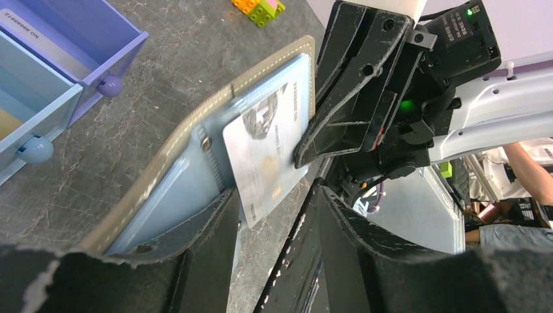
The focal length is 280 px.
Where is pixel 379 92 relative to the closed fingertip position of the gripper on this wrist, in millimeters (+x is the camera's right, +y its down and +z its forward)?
(75, -66, 58)

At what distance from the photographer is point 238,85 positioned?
4.82 inches

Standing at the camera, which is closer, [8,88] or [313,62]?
[313,62]

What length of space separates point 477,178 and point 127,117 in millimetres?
1397

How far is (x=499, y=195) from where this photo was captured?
1274 millimetres

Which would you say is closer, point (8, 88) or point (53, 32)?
point (8, 88)

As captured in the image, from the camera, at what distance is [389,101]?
0.690 feet

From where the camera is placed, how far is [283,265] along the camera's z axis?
1.151 ft

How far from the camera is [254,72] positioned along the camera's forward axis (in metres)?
0.13

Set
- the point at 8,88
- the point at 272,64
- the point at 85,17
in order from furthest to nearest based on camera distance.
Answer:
the point at 85,17
the point at 8,88
the point at 272,64

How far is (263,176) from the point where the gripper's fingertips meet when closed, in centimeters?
1.5

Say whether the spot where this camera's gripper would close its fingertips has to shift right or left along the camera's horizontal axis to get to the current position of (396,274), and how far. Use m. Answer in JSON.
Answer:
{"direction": "right", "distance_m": 0.022}

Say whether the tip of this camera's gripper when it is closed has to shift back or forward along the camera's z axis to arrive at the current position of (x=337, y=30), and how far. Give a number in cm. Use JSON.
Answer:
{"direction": "forward", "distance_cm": 5.2}

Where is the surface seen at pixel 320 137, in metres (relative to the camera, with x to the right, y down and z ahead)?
(0.026, -0.013, 0.188)

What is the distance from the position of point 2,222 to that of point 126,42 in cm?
16.2

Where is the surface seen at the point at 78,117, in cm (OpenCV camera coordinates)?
(-17.4, -3.5, 24.0)

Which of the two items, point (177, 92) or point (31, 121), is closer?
point (31, 121)

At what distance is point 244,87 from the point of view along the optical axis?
0.13 m

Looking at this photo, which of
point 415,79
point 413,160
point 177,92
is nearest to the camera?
point 415,79

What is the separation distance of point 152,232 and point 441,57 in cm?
26.5

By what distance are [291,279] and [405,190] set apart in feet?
1.40

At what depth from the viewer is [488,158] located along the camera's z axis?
1.26 m

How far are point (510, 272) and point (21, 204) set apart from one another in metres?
0.28

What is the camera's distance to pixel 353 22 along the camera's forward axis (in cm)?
19.7

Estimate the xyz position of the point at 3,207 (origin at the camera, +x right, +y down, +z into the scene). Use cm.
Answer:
(-19.5, 3.5, 19.7)

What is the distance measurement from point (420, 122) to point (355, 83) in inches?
6.29

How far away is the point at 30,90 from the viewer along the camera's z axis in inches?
8.07
